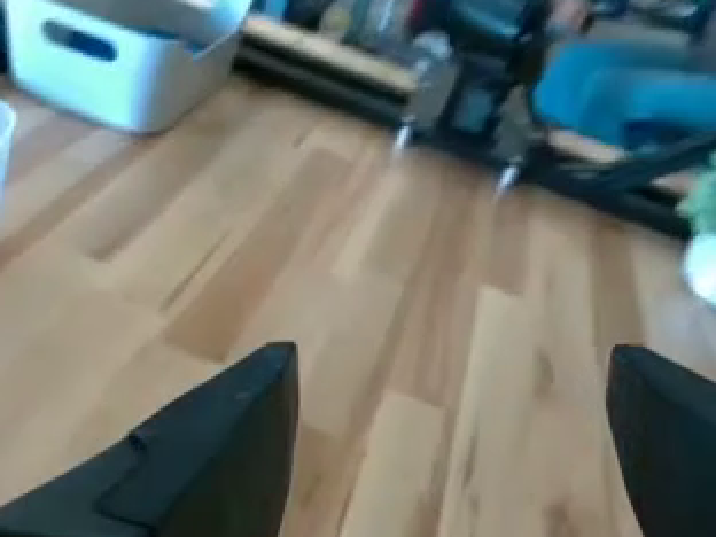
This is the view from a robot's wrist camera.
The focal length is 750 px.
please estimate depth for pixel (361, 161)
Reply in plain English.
That's 66.0 centimeters.
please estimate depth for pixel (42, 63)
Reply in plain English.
That's 56.8 centimeters.
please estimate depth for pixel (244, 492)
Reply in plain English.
That's 8.1 centimeters.
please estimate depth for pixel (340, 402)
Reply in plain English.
That's 41.7 centimeters.
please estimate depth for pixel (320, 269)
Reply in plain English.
That's 51.4 centimeters.
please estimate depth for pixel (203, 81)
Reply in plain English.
That's 64.5 centimeters.
